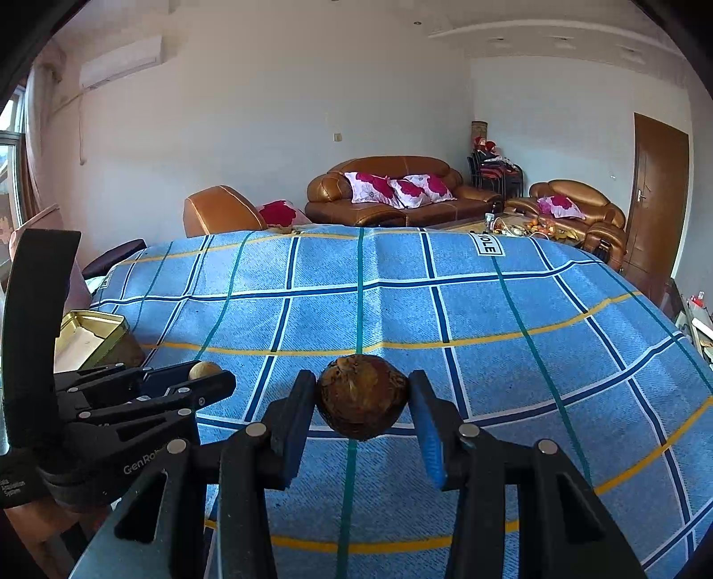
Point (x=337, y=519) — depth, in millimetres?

116

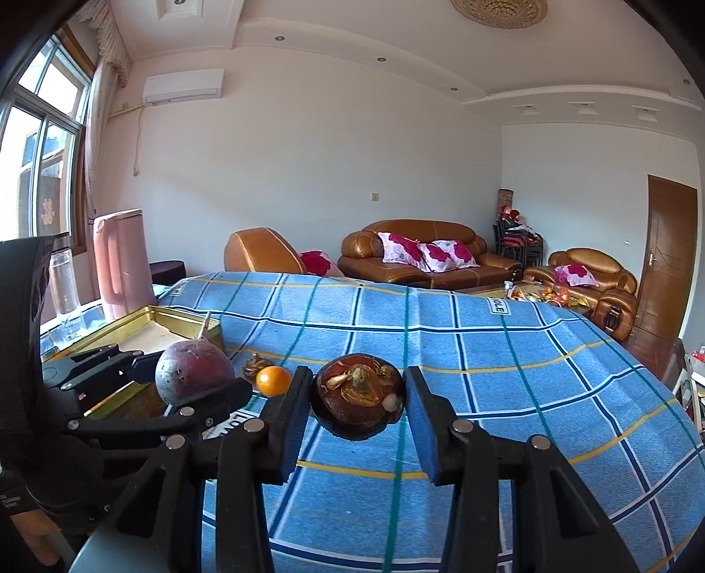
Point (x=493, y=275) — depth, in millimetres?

2702

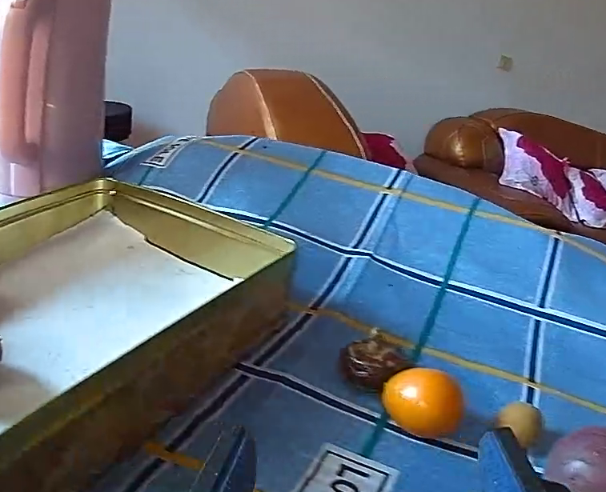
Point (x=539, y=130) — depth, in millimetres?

2583

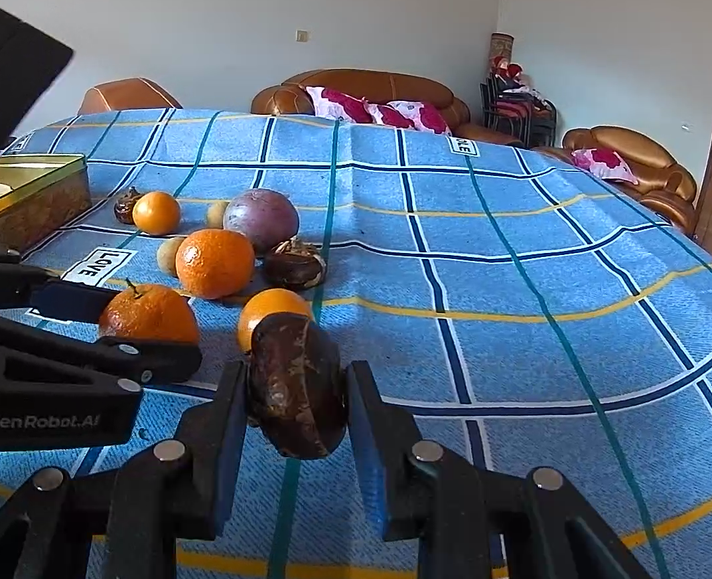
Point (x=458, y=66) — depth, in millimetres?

3578

